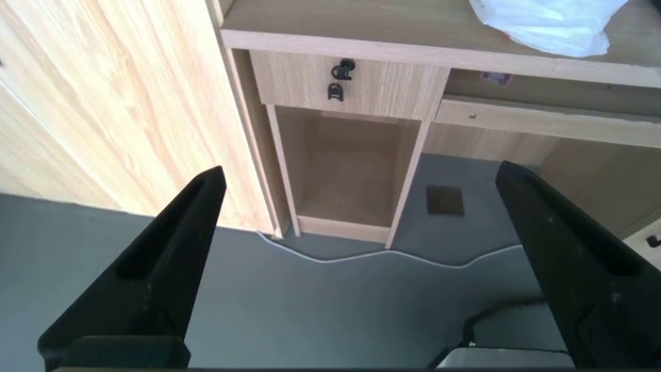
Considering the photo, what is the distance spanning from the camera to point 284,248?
1115 millimetres

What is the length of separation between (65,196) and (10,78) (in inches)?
21.06

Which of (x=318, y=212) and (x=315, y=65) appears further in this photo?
(x=318, y=212)

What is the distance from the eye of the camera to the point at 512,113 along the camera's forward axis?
1.852ft

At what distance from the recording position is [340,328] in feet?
3.211

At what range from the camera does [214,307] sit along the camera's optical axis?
3.312 ft

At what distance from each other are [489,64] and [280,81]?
1.003 feet

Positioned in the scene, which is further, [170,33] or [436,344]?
[436,344]

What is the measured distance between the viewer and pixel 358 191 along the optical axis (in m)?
1.072

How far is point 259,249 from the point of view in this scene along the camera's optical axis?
1.115 metres

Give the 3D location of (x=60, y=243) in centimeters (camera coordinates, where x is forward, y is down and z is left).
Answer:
(112.5, 18.2, 85.4)

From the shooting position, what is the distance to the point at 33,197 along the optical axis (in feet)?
3.728

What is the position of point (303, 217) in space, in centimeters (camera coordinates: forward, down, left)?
(102.7, 9.1, 7.4)

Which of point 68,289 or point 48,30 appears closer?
point 48,30

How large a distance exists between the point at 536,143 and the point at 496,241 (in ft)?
1.163

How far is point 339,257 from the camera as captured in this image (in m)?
1.100

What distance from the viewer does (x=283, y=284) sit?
3.449ft

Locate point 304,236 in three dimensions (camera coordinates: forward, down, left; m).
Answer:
(1.140, 0.159, 0.079)

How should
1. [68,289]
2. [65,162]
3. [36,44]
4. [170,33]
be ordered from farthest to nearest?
[68,289] > [65,162] > [36,44] > [170,33]

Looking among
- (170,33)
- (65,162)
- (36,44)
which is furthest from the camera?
(65,162)

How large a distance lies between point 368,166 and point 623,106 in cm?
66.1

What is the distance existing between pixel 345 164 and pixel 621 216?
707 millimetres

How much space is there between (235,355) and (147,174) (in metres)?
0.515
